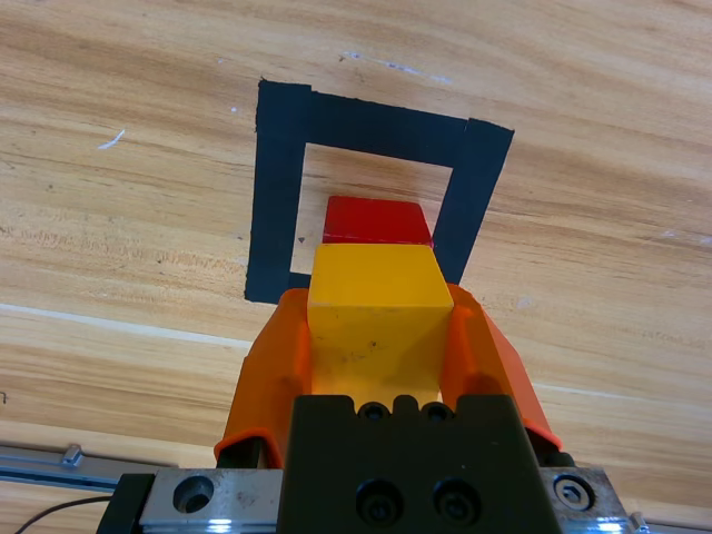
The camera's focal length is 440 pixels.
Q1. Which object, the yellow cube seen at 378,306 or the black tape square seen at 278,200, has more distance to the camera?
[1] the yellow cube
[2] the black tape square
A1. [2] the black tape square

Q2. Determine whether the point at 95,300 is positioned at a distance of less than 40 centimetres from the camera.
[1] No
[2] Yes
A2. [2] Yes

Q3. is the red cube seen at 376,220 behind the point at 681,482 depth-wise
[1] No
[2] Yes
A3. [1] No

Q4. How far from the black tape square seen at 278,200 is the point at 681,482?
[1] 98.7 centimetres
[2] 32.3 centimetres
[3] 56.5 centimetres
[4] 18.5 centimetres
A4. [2] 32.3 centimetres

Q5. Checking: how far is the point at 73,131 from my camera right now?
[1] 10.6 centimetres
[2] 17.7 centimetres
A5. [2] 17.7 centimetres

